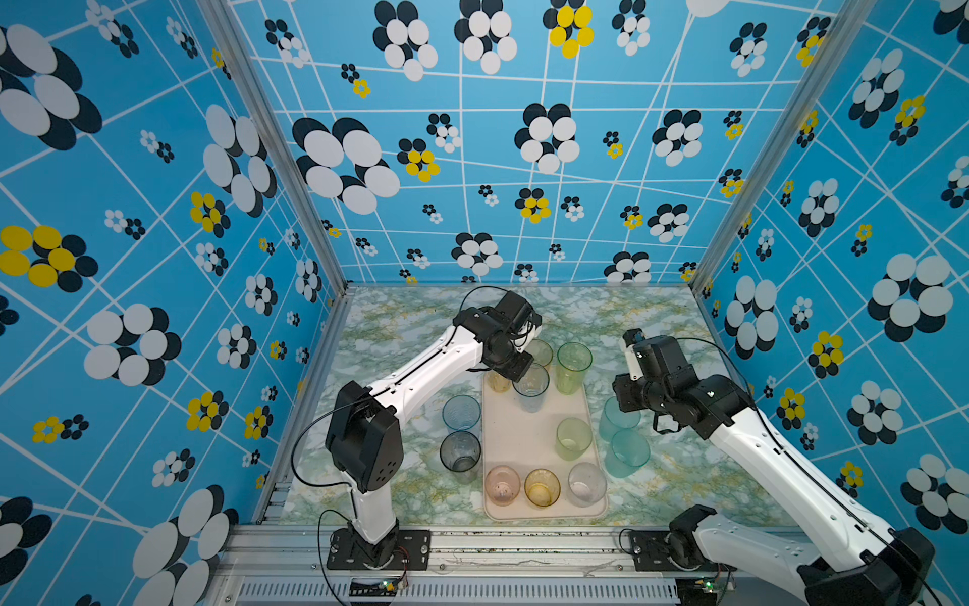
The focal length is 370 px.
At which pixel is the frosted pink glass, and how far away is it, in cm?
(502, 483), 83.1 cm
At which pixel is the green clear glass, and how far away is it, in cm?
(583, 357), 90.7 cm
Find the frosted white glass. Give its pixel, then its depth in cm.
(586, 486), 82.4 cm
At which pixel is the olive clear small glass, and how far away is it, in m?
(542, 488), 0.826 m
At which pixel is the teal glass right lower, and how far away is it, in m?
(625, 455), 0.866 m
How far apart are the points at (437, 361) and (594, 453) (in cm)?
52.4
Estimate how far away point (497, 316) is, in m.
0.665
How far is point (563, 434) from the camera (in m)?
0.825
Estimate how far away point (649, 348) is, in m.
0.584
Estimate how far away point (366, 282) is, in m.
1.276
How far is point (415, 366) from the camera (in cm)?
52.2
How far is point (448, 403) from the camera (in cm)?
81.4
